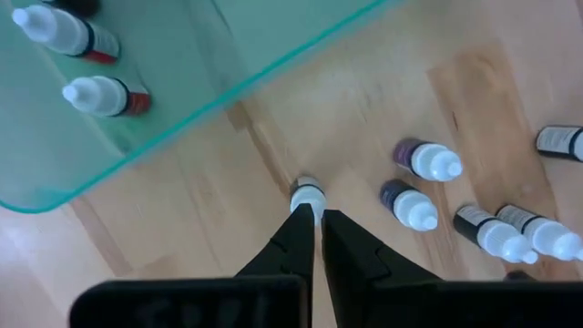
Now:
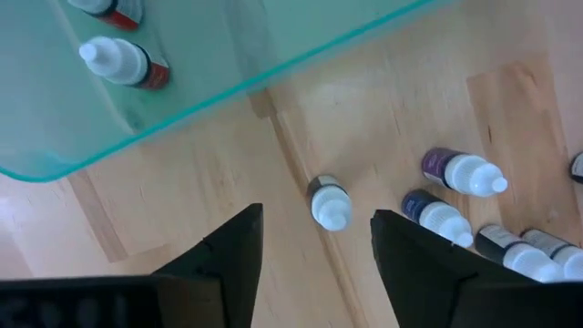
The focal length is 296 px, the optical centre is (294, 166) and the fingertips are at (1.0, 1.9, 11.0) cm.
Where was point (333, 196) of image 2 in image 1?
[309, 195]
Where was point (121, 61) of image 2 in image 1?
[101, 96]
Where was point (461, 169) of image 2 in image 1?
[422, 158]
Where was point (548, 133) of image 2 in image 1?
[510, 113]
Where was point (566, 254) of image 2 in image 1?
[533, 226]
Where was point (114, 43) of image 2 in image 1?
[93, 81]
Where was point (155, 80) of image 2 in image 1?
[137, 107]
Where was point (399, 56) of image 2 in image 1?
[363, 55]
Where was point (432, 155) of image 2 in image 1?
[401, 146]
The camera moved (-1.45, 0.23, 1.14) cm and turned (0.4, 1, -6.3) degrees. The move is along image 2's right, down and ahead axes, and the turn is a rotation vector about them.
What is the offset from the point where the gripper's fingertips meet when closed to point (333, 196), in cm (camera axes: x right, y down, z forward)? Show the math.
Same point in image 1: (309, 195)
Lens distortion: small
Corrected for the turn = (309, 195) rotated by (-0.4, -1, 6.3) degrees = (300, 198)
Shift in x = 300 − 333 = -33 px
Pixels from centre = 300 − 294 = 6 px
Depth = (focal length × move right − pixels from centre × move ahead) ÷ shift = (296 × (-1.45) − 6 × 1.14) ÷ (-33) = (-429.2 − 6.84) ÷ (-33) = -436.04 ÷ (-33) = 13.2 cm
Right of the camera = (x − centre x) × depth ÷ focal length = (333 − 294) × 13.2 ÷ 296 = 1.7 cm
Down from the camera = (y − centre y) × depth ÷ focal length = (196 − 166) × 13.2 ÷ 296 = 1.3 cm
From the fingertips = (right, down, depth) − fingertips = (1.7, 1.3, 13.2) − (1.0, 1.9, 11.0) = (0.7, -0.6, 2.2) cm
Between the fingers? no
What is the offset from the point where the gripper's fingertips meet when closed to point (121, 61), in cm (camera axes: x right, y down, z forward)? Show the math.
Same point in image 1: (101, 96)
Lens distortion: small
Corrected for the turn = (101, 96) rotated by (-0.4, -1, 6.3) degrees = (103, 76)
Shift in x = 103 − 121 = -18 px
Pixels from centre = 103 − 294 = -191 px
Depth = (focal length × move right − pixels from centre × move ahead) ÷ shift = (296 × (-1.45) − (-191) × 1.14) ÷ (-18) = (-429.2 − (-217.74)) ÷ (-18) = -211.46 ÷ (-18) = 11.7 cm
Right of the camera = (x − centre x) × depth ÷ focal length = (121 − 294) × 11.7 ÷ 296 = -6.8 cm
Down from the camera = (y − centre y) × depth ÷ focal length = (61 − 166) × 11.7 ÷ 296 = -4.2 cm
From the fingertips = (right, down, depth) − fingertips = (-6.8, -4.2, 11.7) − (1.0, 1.9, 11.0) = (-7.8, -6.1, 0.7) cm
Between the fingers? no
